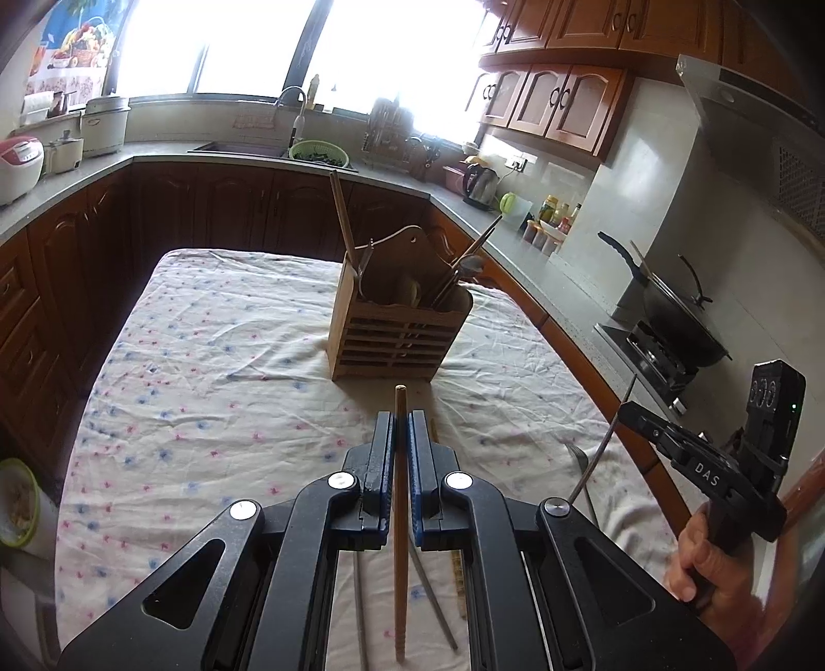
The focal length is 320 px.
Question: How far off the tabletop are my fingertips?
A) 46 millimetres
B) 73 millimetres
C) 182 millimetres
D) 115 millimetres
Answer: C

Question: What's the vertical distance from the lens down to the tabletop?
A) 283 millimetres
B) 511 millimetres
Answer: A

